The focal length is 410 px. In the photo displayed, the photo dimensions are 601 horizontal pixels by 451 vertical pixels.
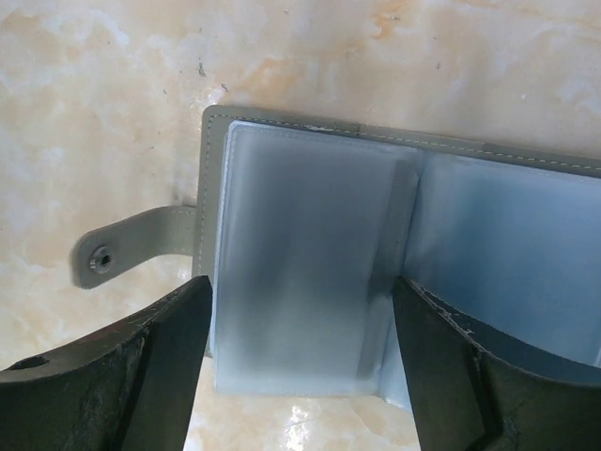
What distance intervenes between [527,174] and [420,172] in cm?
3.2

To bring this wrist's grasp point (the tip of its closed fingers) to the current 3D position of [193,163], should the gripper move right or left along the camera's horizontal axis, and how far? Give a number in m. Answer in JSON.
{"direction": "left", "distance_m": 0.044}

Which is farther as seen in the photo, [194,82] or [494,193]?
[194,82]

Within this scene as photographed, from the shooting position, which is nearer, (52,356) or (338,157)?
(52,356)

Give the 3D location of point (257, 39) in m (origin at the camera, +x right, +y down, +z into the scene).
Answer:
(-0.015, -0.068, 0.149)

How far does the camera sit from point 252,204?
0.14m

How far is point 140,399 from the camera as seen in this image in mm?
86

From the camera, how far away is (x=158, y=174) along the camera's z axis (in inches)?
6.73

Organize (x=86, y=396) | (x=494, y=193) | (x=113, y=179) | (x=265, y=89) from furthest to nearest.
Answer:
(x=113, y=179)
(x=265, y=89)
(x=494, y=193)
(x=86, y=396)

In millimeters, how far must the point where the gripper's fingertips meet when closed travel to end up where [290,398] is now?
61

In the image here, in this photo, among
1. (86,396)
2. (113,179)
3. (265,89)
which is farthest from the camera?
(113,179)

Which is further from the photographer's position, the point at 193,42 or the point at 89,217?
the point at 89,217

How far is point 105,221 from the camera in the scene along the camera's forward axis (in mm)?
183

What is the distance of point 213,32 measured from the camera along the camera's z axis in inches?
6.01

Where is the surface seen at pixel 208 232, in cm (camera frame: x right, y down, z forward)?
(-3.8, 0.3, 16.7)

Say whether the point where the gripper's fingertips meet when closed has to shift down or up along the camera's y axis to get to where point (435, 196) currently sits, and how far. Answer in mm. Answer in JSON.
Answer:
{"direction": "up", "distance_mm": 31}

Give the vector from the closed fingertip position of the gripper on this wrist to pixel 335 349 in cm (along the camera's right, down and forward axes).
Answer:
(1.2, 2.4, 0.0)

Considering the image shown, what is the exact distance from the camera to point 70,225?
18.9 centimetres

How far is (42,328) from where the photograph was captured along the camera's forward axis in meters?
0.21

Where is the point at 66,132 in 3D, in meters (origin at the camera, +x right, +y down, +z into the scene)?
(-0.102, -0.041, 0.179)

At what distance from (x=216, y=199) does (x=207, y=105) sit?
0.04 m

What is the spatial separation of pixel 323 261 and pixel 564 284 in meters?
0.08

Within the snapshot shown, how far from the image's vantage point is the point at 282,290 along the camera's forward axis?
144mm

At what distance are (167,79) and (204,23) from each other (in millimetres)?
26

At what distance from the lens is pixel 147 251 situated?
16.0cm

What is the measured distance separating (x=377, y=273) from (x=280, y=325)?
0.04 meters

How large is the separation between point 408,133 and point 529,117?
0.04m
